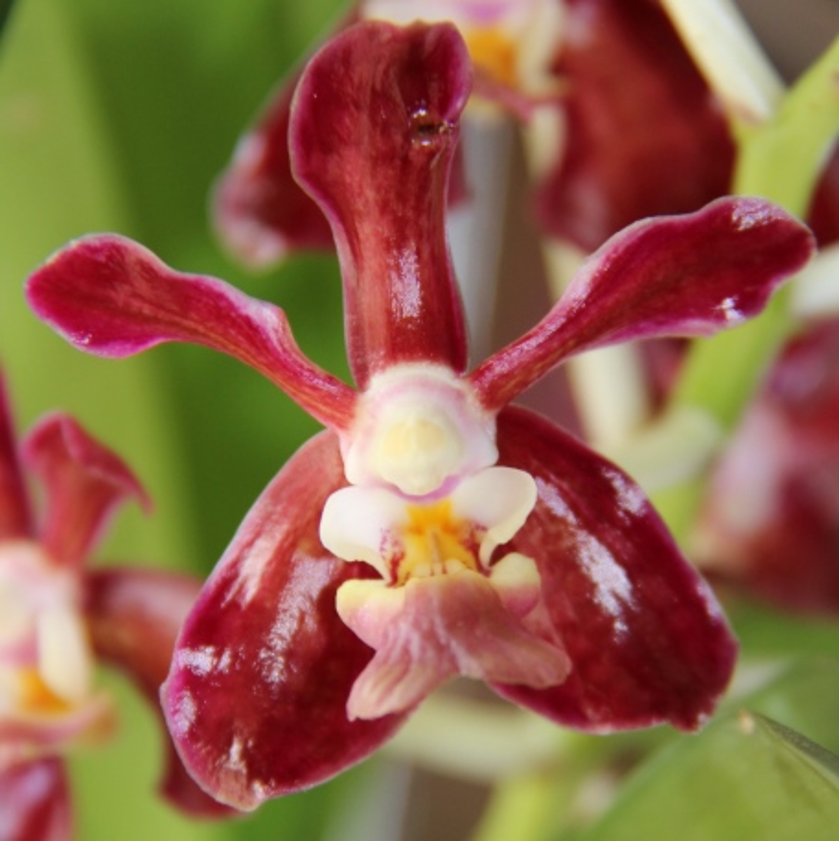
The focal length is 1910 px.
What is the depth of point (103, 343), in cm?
10.5
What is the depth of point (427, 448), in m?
0.109
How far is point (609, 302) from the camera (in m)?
0.106
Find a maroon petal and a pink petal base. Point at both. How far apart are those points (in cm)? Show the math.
Maroon petal: at (273, 650), depth ≈ 11.0 cm
Pink petal base: at (442, 643), depth ≈ 10.2 cm
Offset across the image ≈ 1.0 cm
Depth offset = 11.0 - 10.2 = 0.8 cm
Distance = sqrt(offset across the image^2 + depth offset^2) = sqrt(1.0^2 + 0.8^2) = 1.3 cm
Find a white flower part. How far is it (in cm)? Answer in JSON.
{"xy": [427, 525], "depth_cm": 11.0}
